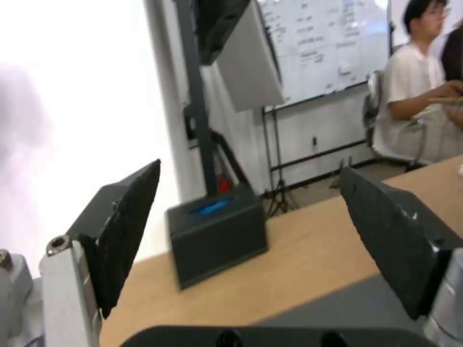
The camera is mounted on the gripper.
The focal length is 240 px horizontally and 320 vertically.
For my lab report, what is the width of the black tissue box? 0.190 m
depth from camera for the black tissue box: 0.459 m
